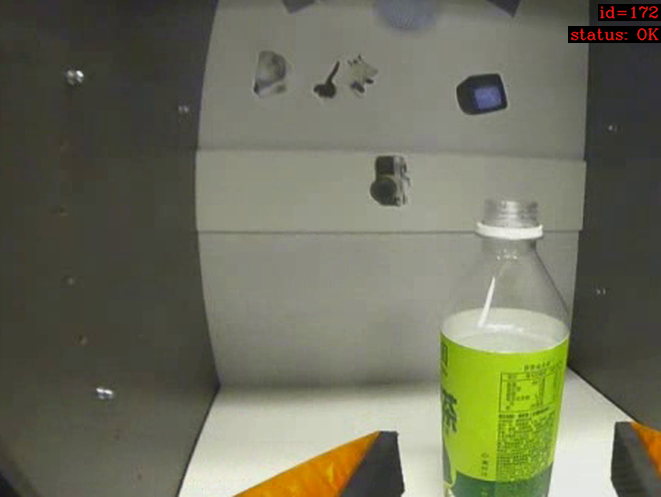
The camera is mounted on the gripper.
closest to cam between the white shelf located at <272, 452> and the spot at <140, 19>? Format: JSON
{"value": "spot at <140, 19>"}

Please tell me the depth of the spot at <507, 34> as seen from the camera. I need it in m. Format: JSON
{"value_m": 0.378}

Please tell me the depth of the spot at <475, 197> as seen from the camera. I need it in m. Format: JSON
{"value_m": 0.399}

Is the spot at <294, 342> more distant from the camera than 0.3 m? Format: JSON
{"value": true}

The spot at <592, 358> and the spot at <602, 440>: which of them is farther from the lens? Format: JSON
{"value": "spot at <592, 358>"}

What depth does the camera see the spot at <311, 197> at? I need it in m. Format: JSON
{"value_m": 0.404}

